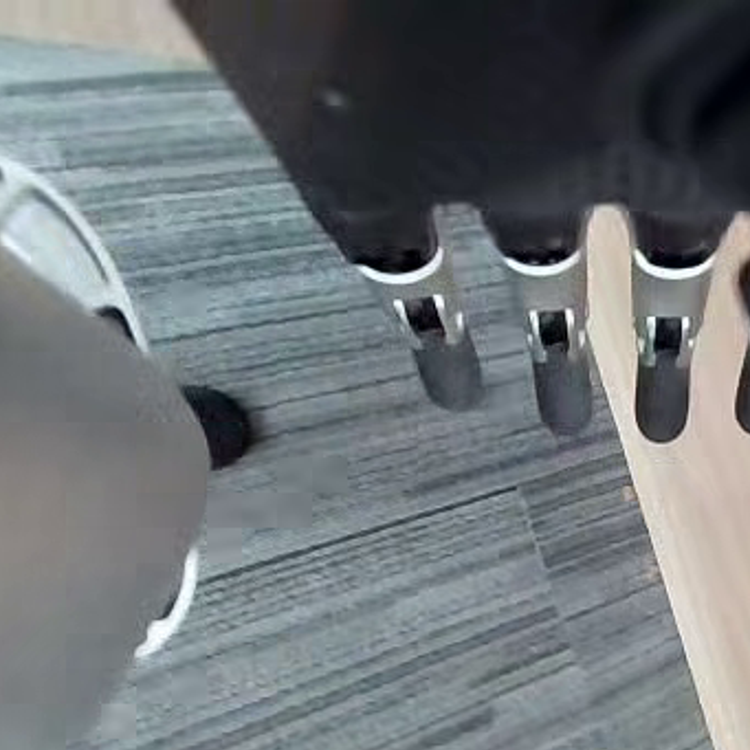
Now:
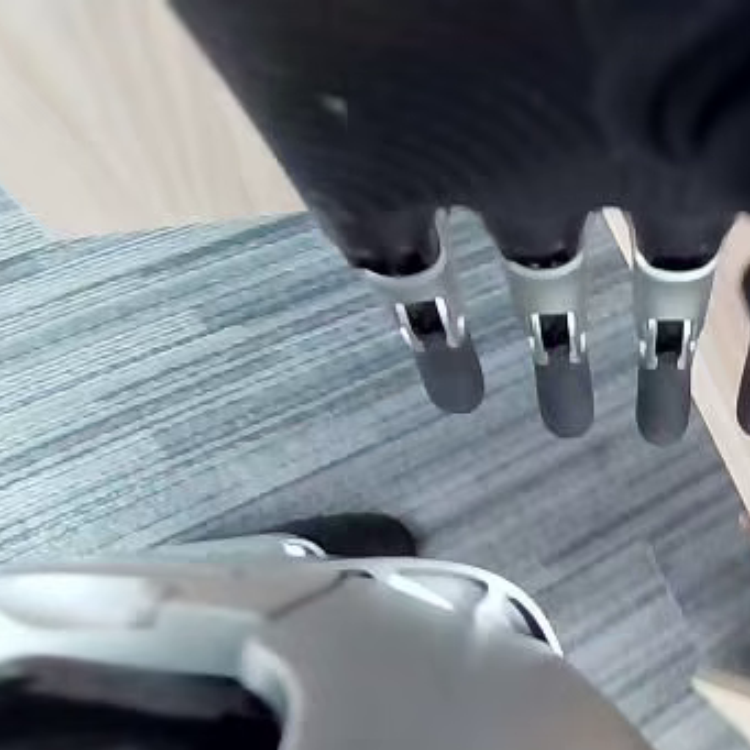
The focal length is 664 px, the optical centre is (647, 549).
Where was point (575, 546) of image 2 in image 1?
[443, 483]
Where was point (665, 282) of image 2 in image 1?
on the gripper
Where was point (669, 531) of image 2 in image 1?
[550, 488]
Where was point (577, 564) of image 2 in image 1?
[442, 502]
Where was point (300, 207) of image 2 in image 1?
[188, 50]
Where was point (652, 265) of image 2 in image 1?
on the gripper
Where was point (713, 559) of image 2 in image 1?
[592, 527]
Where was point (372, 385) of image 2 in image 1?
[244, 265]
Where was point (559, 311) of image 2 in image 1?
on the gripper
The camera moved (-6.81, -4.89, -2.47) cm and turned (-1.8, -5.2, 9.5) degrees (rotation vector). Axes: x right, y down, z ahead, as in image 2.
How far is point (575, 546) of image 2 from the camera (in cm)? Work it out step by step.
Same point in image 1: (443, 483)
Lens distortion: small
Without the rotation = (443, 483) rotated by (1.8, 5.2, -9.5) degrees = (497, 493)
Parallax in x = 497 - 575 = -78 px
Pixels from centre = 497 - 647 = -150 px
Depth = (focal length * move right - pixels from centre * move ahead) / parallax = (664 * (-6.81) - (-150) * (-2.47)) / (-78) = (-4521.84 - 370.5) / (-78) = -4892.34 / (-78) = 62.7 cm
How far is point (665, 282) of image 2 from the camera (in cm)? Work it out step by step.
Same point in image 1: it moves with the camera, so can't triangulate
Depth ≈ 13.4 cm
